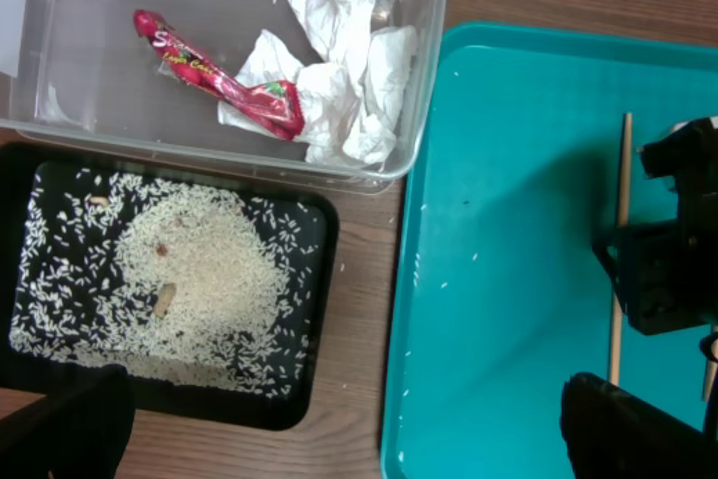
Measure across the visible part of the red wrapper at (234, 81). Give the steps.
Actual size ≈ 13.4 cm
Edge pixels: (134, 22), (303, 121)
Size in pixels = √((303 − 134)² + (121 − 22)²) = 196 px
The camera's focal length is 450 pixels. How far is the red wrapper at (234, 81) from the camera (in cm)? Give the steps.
Depth = focal length × actual size / size in pixels = 450 × 13.4 / 196 = 30.8 cm
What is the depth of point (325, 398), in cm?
38.4
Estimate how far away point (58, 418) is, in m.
0.071
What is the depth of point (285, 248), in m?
0.379
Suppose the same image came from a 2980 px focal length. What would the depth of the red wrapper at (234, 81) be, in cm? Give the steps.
Depth = focal length × actual size / size in pixels = 2980 × 13.4 / 196 = 203.7 cm
